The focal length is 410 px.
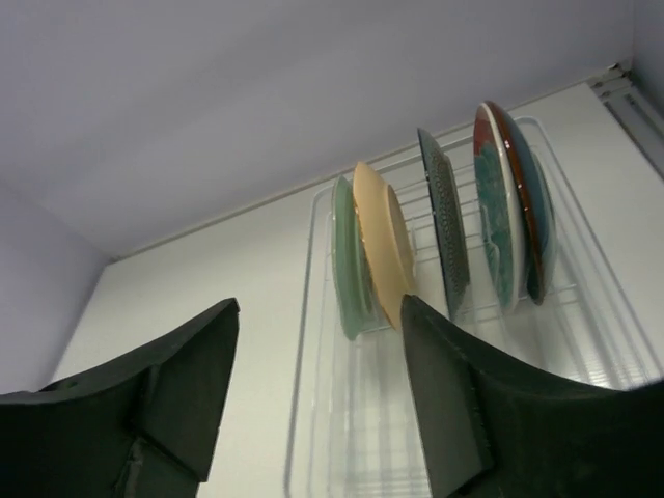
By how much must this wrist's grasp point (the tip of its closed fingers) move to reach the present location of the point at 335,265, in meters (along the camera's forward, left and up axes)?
(0.247, -0.007, 0.007)

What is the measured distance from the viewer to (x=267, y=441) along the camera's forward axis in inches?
19.91

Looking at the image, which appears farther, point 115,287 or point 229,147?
point 115,287

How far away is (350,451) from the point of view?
1.479 feet

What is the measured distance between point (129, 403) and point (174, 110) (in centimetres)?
74.5

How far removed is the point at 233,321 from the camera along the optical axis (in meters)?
0.140

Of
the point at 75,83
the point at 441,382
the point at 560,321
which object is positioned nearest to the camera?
the point at 441,382

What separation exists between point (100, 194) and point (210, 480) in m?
0.656

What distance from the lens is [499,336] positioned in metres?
0.456

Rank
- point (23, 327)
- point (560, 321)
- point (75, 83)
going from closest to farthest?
point (560, 321), point (75, 83), point (23, 327)

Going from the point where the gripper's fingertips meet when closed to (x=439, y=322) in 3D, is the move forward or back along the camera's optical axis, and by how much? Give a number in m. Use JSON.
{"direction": "back", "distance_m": 0.036}

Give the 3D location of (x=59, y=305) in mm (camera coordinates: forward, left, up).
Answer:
(898, 608, -118)

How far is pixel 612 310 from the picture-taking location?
1.376 feet

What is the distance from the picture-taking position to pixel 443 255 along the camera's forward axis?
33.8 cm

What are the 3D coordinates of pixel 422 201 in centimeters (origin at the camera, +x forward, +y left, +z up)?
(64.1, -13.8, 7.8)

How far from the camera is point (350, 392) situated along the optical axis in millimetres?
497

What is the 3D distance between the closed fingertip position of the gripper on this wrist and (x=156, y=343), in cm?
6.3

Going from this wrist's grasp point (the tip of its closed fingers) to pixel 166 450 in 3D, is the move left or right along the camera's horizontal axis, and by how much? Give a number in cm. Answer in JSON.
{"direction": "left", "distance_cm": 3.0}

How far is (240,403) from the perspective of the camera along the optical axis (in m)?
0.562

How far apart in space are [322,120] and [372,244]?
41.8 centimetres

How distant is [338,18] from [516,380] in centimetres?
63.6

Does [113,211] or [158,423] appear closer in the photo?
[158,423]

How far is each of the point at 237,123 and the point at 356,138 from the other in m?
0.217

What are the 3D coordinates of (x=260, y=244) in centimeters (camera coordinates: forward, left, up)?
(77.2, 13.7, 1.4)

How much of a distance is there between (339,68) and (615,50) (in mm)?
409

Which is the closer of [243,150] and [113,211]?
[243,150]

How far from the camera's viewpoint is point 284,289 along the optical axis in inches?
26.08
